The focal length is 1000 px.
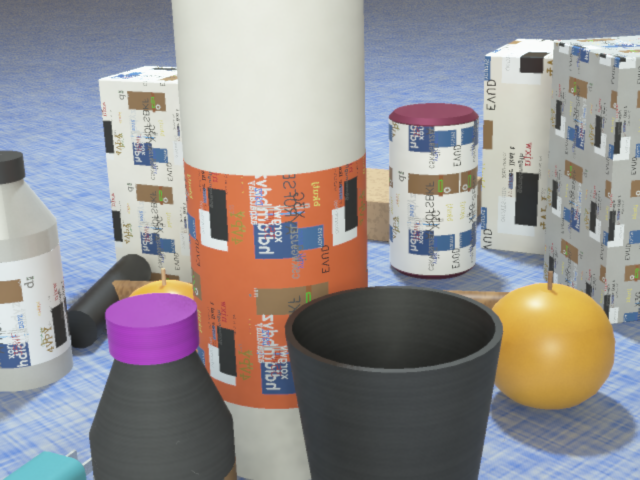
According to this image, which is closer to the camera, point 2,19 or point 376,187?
point 376,187

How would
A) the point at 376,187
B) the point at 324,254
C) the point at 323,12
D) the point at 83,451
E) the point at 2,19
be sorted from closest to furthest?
the point at 323,12, the point at 324,254, the point at 83,451, the point at 376,187, the point at 2,19

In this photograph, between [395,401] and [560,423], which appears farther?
[560,423]

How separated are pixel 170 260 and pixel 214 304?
279 mm

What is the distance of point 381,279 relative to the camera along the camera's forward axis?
75.3 cm

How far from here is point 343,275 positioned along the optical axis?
47.1 centimetres

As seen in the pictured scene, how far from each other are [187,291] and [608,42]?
32.6 cm

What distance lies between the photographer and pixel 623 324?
660mm

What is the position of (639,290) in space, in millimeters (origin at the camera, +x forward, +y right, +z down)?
(657, 209, 33)

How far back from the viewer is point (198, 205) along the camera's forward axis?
1.524 ft

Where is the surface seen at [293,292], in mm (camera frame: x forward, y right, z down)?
(460, -12, 24)

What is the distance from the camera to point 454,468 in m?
0.392

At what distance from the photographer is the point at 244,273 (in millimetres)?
459

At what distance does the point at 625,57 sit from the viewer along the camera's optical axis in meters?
0.606

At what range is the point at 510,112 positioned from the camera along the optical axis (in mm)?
769

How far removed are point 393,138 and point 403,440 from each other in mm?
384

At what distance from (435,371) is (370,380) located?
2.4 centimetres
